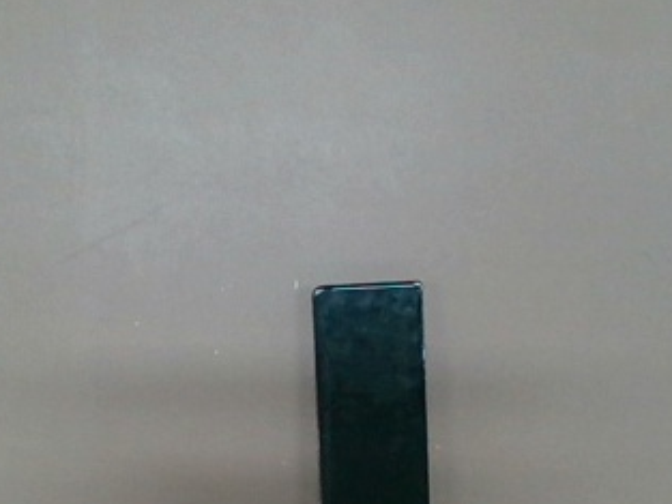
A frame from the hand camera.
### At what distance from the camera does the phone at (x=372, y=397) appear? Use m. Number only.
0.543

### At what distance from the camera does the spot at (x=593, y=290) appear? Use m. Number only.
0.567

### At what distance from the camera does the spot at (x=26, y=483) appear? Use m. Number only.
0.534

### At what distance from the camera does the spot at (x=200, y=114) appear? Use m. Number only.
0.543

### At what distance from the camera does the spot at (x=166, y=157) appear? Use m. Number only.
0.541

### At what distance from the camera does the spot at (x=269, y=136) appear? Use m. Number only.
0.547

